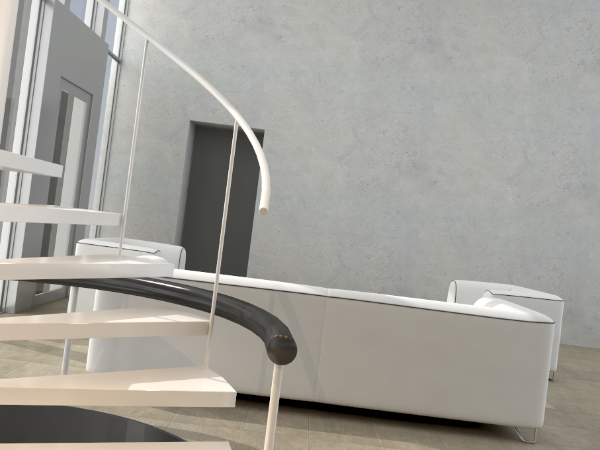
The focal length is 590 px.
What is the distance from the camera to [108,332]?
226cm

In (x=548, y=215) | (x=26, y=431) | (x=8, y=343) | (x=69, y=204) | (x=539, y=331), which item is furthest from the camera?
(x=548, y=215)

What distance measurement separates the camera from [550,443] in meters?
3.30

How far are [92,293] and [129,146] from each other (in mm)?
2743

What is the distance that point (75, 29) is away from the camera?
5448mm

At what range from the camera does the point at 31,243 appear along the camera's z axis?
16.9 feet

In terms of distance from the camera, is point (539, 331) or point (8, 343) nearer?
point (539, 331)

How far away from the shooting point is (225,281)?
327cm

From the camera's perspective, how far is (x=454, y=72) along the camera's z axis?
6.95 meters

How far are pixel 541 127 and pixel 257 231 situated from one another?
3619 millimetres

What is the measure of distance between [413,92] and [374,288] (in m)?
2.39

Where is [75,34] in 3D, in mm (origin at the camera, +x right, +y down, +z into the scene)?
(-2089, -1779, 5476)

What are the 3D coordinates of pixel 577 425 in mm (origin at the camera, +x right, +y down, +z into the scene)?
(1766, 1272, 3719)

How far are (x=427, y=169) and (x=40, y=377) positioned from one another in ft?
18.2

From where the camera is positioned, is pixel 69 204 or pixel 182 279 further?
pixel 69 204

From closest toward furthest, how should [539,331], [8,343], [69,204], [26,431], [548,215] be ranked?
[26,431] < [539,331] < [8,343] < [69,204] < [548,215]

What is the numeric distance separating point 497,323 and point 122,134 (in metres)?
5.21

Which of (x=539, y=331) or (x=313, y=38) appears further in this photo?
(x=313, y=38)

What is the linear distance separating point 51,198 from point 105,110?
1686 mm

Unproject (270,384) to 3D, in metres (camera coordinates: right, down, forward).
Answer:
(-0.16, 0.88, 3.25)

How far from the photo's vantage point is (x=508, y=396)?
3235 mm

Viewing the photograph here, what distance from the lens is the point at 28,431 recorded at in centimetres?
299

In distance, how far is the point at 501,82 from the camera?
22.8 ft
